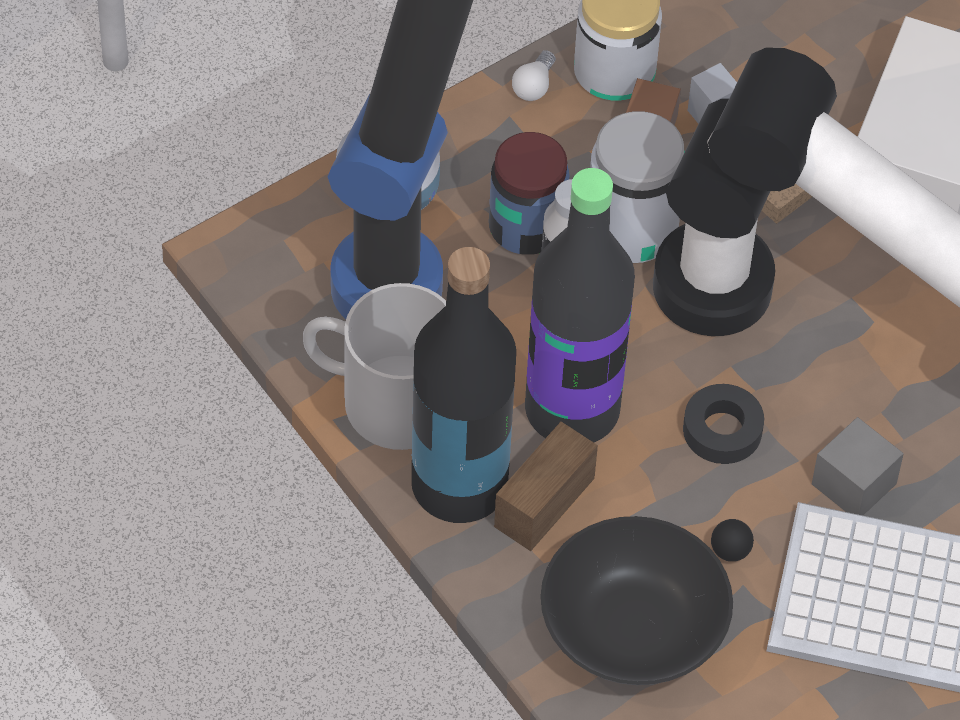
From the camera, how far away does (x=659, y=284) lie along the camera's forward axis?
3.005m

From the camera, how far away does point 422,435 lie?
9.304ft

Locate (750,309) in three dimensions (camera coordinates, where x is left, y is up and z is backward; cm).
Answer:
(-21.6, 4.0, -299.4)

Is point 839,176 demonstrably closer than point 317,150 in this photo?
Yes

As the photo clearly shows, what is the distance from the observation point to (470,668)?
3725 mm

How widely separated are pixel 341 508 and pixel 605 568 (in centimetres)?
96.5

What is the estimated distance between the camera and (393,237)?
2924mm

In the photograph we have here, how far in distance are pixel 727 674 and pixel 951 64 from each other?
1.858ft

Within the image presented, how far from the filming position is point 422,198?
3058 millimetres

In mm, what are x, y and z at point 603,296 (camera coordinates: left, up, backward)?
(-92, 47, -2794)

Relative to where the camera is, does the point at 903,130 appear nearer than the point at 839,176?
No

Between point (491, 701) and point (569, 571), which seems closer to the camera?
point (569, 571)

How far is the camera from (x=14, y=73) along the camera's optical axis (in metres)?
4.110

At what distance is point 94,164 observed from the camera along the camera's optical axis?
4.046 metres

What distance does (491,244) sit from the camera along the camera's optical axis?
10.037ft

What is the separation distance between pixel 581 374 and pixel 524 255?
0.213 metres

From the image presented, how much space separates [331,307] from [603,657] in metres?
0.384

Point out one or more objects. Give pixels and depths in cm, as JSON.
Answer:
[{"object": "ball", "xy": [732, 540], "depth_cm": 287.8}, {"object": "bulb", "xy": [533, 77], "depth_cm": 311.6}]
